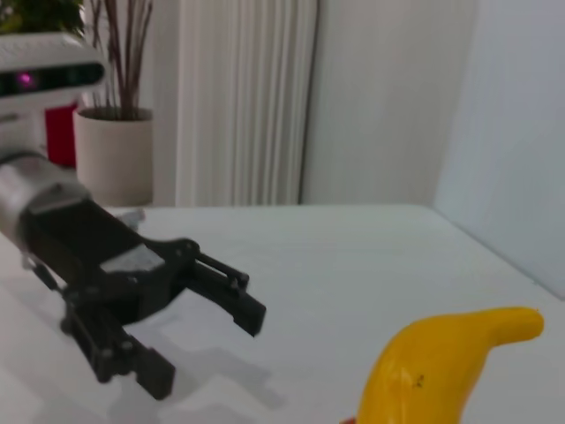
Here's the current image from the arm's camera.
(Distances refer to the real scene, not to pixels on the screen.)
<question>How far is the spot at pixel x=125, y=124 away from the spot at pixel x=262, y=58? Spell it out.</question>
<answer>eighty-two centimetres</answer>
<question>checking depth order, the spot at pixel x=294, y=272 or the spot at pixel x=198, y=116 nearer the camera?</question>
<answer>the spot at pixel x=294, y=272</answer>
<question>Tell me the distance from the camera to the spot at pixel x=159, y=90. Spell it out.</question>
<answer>one hundred eighty-four centimetres</answer>
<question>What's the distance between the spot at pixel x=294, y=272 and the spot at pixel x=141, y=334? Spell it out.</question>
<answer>eighteen centimetres</answer>
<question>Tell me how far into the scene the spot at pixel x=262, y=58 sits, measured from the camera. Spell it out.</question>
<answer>one hundred seventy centimetres</answer>
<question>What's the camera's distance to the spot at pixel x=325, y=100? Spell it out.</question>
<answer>one hundred sixty-six centimetres</answer>
